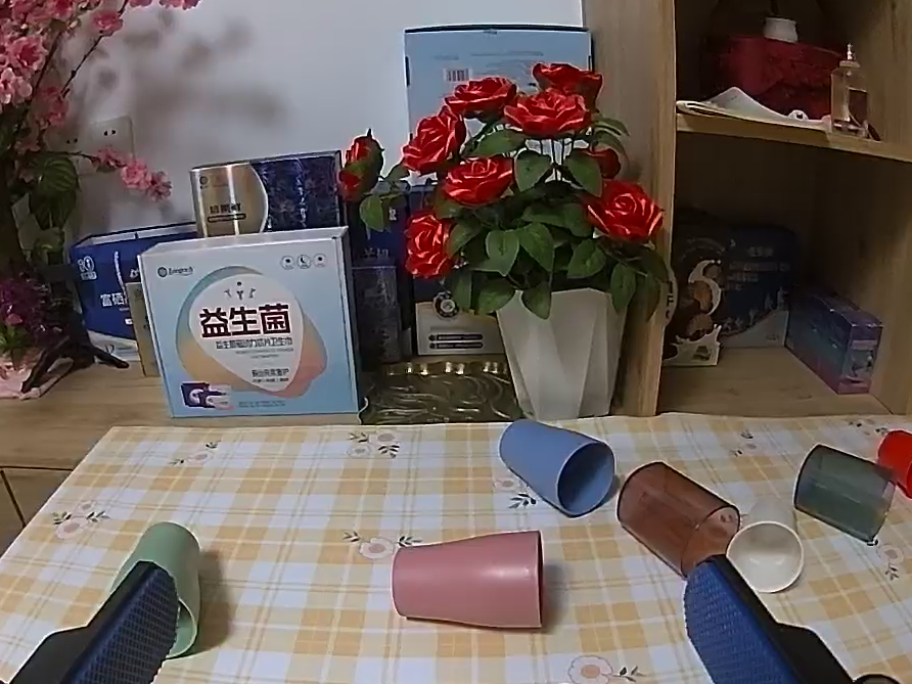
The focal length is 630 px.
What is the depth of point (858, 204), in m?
0.779
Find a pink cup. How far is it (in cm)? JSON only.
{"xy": [480, 581], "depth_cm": 41.5}
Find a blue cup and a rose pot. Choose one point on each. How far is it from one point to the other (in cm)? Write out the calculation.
Blue cup: at (576, 480), depth ≈ 58.8 cm
Rose pot: at (564, 360), depth ≈ 70.5 cm
Difference across the image ≈ 11.9 cm
Depth difference = 70.5 − 58.8 = 11.7 cm
Straight-line distance = √(difference across the image² + depth difference²) = √(11.9² + 11.7²) = 16.7 cm
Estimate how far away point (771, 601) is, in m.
0.431
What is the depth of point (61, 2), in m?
0.607
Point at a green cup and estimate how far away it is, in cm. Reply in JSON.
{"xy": [167, 544], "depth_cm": 45.3}
